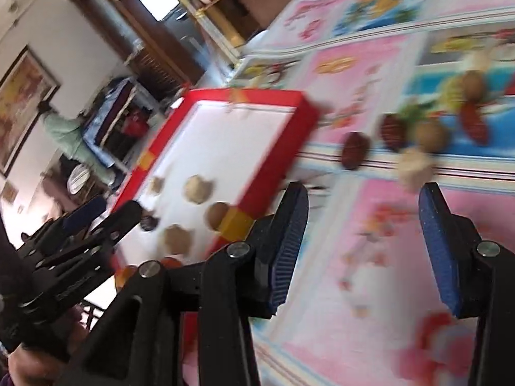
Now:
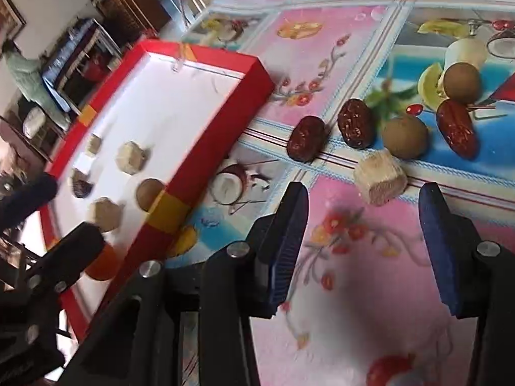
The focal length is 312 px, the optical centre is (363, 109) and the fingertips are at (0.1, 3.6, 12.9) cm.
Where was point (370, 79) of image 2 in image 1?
[400, 97]
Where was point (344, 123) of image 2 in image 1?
[382, 135]
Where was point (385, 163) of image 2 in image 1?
[417, 161]
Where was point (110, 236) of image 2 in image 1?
[182, 257]
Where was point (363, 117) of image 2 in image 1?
[397, 128]
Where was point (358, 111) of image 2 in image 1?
[391, 123]
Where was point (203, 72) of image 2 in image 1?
[254, 111]
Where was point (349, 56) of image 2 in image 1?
[381, 81]
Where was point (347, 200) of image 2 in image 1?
[391, 194]
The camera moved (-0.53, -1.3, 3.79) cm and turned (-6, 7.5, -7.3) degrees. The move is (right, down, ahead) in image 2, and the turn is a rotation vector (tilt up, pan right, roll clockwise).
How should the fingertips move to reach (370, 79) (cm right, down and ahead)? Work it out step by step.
Match in image 1: (400, 97)
Lens distortion: small
Corrected for the turn = (400, 97) rotated by (6, -7.5, 7.3) degrees = (363, 67)
Disparity in y = 67 - 79 = -12 px
Pixels from centre = 67 - 109 = -42 px
Depth = (focal length * move down - pixels from centre * move ahead) / disparity = (312 * (-1.3) - (-42) * 3.79) / (-12) = (-405.6 - (-159.18)) / (-12) = -246.42 / (-12) = 20.5 cm
Right of the camera = (x - centre x) * depth / focal length = (370 - 363) * 20.5 / 312 = 0.5 cm
Down from the camera = (y - centre y) * depth / focal length = (79 - 109) * 20.5 / 312 = -2.0 cm
Offset = (right, down, depth) - fingertips = (0.5, -2.0, 20.5) - (0.1, 3.6, 12.9) = (0.4, -5.6, 7.6) cm
Between the fingers? no
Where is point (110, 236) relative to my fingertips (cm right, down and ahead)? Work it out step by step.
Match in image 1: (182, 257)
Lens distortion: too large to triangulate
Estimated depth ≈ 17.4 cm
Right of the camera ≈ -20.5 cm
Down from the camera ≈ 10.3 cm
Offset = (right, down, depth) - fingertips = (-20.5, 10.3, 17.4) - (0.1, 3.6, 12.9) = (-20.6, 6.7, 4.5) cm
Between the fingers? no
